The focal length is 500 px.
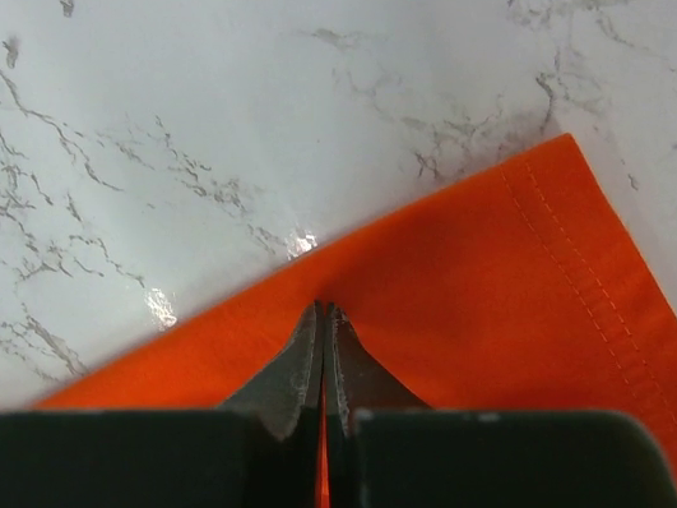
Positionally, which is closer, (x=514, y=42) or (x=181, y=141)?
(x=514, y=42)

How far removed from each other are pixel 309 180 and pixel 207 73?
44mm

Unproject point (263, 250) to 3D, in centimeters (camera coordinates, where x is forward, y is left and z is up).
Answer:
(15.8, 2.4, 0.1)

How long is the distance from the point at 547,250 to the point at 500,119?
0.122ft

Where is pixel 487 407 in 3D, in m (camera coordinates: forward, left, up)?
(0.152, -0.045, -0.047)

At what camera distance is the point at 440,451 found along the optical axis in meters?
0.03

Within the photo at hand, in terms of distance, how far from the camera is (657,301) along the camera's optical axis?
0.13 m

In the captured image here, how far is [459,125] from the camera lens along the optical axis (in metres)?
0.13

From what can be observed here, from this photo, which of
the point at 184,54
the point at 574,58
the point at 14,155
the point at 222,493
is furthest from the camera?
the point at 14,155

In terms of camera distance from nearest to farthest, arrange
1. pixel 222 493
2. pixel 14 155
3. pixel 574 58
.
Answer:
pixel 222 493 < pixel 574 58 < pixel 14 155

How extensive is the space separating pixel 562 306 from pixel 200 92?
121mm

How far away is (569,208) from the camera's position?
0.13m

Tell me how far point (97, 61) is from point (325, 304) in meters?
0.10

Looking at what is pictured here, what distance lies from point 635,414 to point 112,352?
17.3 cm

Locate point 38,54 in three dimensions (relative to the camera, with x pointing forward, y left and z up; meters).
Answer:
(0.155, 0.096, 0.064)

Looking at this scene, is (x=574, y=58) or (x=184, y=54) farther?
(x=184, y=54)

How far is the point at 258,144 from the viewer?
148mm

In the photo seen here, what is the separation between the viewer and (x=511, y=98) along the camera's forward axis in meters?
0.13

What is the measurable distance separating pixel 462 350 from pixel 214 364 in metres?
0.08

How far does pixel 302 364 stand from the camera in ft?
0.32

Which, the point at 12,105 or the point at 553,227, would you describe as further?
the point at 12,105

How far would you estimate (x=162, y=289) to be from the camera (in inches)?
6.73

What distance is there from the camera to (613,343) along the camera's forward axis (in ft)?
0.45
